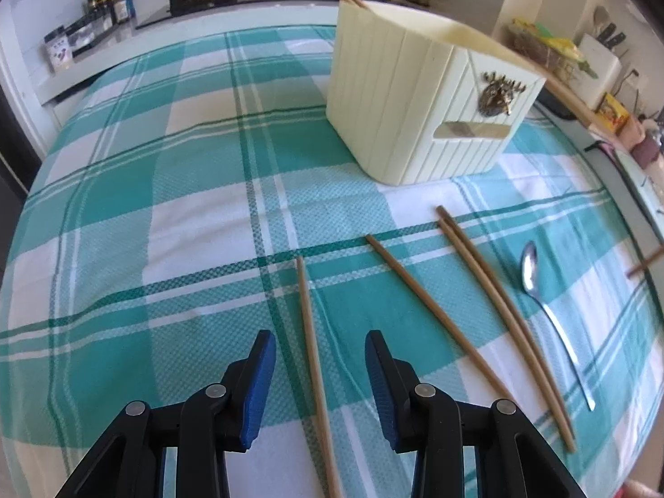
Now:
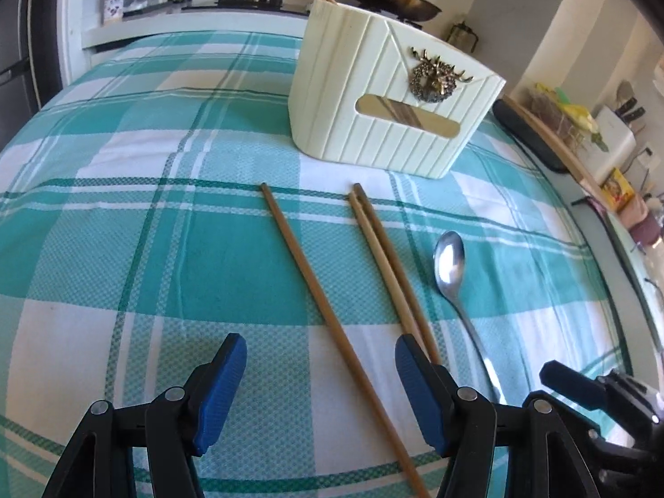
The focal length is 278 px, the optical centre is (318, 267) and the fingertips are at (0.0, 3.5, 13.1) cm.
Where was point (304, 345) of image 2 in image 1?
[459, 377]
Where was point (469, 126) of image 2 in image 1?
[517, 124]
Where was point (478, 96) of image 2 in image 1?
[527, 99]
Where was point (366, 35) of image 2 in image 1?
[448, 67]
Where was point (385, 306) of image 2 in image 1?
[496, 320]
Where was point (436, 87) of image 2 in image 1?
[502, 105]
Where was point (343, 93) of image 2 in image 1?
[425, 123]
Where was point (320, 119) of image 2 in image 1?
[399, 149]
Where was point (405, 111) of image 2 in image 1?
[470, 127]
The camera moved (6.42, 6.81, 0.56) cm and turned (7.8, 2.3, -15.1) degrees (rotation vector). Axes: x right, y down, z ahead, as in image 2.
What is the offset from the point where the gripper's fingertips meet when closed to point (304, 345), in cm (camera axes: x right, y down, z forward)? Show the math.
Match in image 1: (459, 377)
Lens distortion: too large to triangulate
Depth by eye ≈ 13.1 cm
Right of the camera = (x - centre x) · depth / focal length = (304 - 318) · 13.1 / 278 = -0.7 cm
Down from the camera = (y - centre y) · depth / focal length = (345 - 267) · 13.1 / 278 = 3.7 cm
From the fingertips = (right, down, depth) - fingertips = (-0.7, 3.7, 13.1) - (0.0, 3.5, 13.1) = (-0.7, 0.2, 0.0) cm
If I closed now, would that point be between the fingertips? yes
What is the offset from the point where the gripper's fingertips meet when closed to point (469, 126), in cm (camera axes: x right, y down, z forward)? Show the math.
Match in image 1: (517, 124)
Lens distortion: large, but it mostly cancels out here
Corrected for the turn = (517, 124) rotated by (-7.8, -2.3, 15.1) degrees = (516, 222)
Parallax in y = 222 - 126 = 96 px
Pixels from centre = 222 - 267 = -45 px
Depth = (focal length · move down - pixels from centre · move ahead) / parallax = (278 · 6.81 - (-45) · 0.56) / 96 = (1893.18 - (-25.2)) / 96 = 1918.38 / 96 = 20.0 cm
Right of the camera ≈ 13.5 cm
Down from the camera ≈ -12.7 cm
From the fingertips = (right, down, depth) - fingertips = (13.5, -12.7, 20.0) - (0.0, 3.5, 13.1) = (13.5, -16.2, 6.9) cm
If I closed now, would that point be between the fingertips? no
